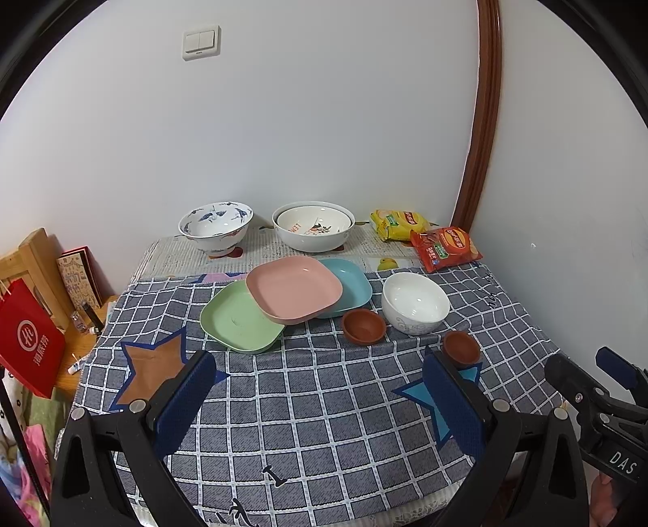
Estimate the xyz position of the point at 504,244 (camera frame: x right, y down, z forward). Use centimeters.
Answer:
(57.0, -11.6, 61.1)

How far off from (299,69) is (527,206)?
0.698 meters

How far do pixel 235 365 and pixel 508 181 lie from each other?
2.730 feet

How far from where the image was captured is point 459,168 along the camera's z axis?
0.672 m

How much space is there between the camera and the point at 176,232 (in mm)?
621

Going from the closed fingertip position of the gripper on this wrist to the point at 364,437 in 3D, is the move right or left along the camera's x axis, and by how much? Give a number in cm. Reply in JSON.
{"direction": "right", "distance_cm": 5.7}

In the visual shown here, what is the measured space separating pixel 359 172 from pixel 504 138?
0.488 metres

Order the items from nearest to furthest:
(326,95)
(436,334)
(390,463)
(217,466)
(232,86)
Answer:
(217,466)
(390,463)
(436,334)
(232,86)
(326,95)

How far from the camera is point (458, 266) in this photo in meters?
0.578

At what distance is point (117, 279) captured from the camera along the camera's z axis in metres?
0.651

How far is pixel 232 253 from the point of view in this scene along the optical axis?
0.566 meters

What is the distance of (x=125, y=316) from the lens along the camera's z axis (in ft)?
1.244

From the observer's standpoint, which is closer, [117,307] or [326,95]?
[117,307]

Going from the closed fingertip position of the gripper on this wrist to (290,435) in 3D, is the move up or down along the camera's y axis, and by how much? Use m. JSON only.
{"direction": "down", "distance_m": 0.155}

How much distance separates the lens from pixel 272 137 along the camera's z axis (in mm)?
536

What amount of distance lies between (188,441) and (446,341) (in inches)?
16.13

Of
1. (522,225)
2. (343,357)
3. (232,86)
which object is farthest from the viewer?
(522,225)

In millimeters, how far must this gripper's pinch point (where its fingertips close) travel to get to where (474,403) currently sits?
84

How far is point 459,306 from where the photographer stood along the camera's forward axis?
0.461 metres

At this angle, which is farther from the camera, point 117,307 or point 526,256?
point 526,256

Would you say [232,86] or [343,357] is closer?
[343,357]

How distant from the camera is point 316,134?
55.3cm

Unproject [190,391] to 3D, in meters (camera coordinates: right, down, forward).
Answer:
(-0.050, 0.042, 0.081)

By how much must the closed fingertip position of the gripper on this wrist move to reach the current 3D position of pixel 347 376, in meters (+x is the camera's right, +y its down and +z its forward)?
(0.040, 0.102, 0.211)

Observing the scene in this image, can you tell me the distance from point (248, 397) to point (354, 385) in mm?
150

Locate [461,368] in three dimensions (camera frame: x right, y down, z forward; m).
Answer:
(0.232, 0.141, 0.344)

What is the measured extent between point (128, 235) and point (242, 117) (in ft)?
1.561
